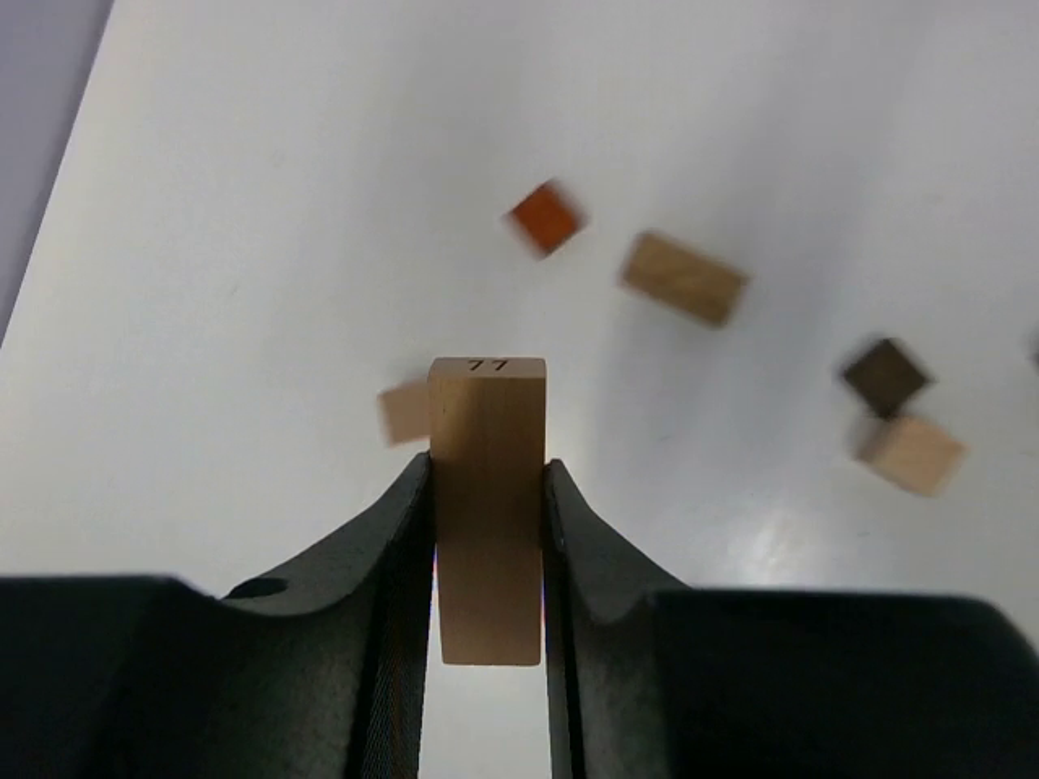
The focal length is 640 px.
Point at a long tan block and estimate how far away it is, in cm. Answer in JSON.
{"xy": [484, 398], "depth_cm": 13.5}
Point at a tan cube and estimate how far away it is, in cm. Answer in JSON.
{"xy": [911, 453], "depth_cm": 29.8}
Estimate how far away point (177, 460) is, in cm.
39.2
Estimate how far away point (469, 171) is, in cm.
36.2
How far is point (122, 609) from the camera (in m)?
0.034
